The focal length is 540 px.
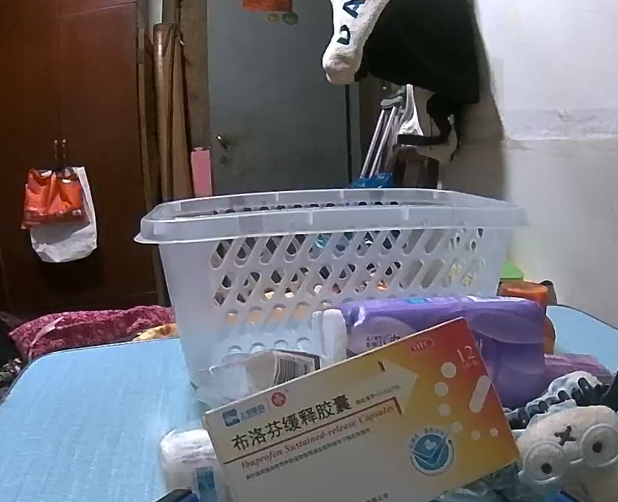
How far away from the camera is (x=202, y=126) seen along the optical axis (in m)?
2.830

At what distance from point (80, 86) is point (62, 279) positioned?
0.918 metres

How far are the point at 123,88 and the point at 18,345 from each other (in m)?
1.493

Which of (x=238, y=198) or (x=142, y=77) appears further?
(x=142, y=77)

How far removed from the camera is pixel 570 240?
1.155 m

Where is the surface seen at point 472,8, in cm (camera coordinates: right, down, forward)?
(46.7, -77.6, 150.4)

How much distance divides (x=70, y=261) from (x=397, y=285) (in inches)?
91.05

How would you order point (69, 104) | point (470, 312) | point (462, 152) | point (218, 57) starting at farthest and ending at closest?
1. point (218, 57)
2. point (69, 104)
3. point (462, 152)
4. point (470, 312)

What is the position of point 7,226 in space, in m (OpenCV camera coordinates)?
(-1.463, -0.195, 2.339)

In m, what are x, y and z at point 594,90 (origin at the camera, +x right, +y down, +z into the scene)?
(0.597, -0.384, 1.027)

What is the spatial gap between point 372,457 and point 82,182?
243.4 cm

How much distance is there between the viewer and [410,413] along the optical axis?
218mm

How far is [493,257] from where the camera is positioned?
39.2cm

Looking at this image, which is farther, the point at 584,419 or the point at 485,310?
the point at 485,310

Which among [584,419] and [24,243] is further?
[24,243]

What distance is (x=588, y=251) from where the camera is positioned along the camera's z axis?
1.091 metres

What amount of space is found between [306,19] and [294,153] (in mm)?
771

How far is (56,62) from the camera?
2277 millimetres

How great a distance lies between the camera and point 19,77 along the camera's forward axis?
224.6cm

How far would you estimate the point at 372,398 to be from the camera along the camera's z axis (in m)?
0.220

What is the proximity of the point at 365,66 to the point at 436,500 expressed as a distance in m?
1.354

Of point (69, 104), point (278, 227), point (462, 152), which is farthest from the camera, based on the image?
point (69, 104)

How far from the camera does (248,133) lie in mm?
2838
